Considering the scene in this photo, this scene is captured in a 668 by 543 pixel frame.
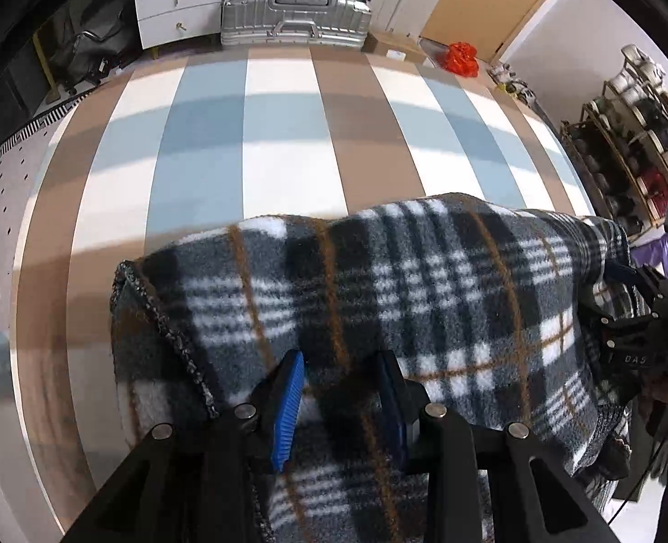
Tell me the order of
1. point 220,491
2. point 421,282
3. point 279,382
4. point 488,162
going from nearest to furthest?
1. point 220,491
2. point 279,382
3. point 421,282
4. point 488,162

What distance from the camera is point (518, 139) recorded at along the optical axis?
287 millimetres

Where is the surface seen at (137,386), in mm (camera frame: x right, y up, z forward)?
(-90, -50, 96)

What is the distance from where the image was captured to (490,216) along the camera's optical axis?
150mm

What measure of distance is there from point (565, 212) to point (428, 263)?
0.959ft

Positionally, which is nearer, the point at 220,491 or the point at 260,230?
the point at 220,491

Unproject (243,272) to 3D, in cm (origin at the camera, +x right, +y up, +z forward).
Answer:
(-3.9, 0.0, 11.7)

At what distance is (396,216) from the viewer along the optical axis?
0.138m

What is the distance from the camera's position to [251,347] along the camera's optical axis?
0.110 m

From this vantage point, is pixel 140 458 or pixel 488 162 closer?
pixel 140 458

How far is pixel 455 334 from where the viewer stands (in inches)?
4.96

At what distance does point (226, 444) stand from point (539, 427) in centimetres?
18.1

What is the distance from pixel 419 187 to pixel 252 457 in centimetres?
20.3

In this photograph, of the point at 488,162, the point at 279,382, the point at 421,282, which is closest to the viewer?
the point at 279,382

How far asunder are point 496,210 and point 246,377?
171mm

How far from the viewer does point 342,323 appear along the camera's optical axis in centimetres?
12.4

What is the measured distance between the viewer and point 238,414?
2.96 inches

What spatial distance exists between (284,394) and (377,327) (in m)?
0.054

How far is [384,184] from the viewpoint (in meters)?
0.196

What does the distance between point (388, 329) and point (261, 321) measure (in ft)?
0.185

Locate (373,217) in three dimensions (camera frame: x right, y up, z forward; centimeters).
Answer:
(1.9, 2.7, 13.7)

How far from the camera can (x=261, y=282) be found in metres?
0.120

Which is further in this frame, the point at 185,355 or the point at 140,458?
the point at 185,355
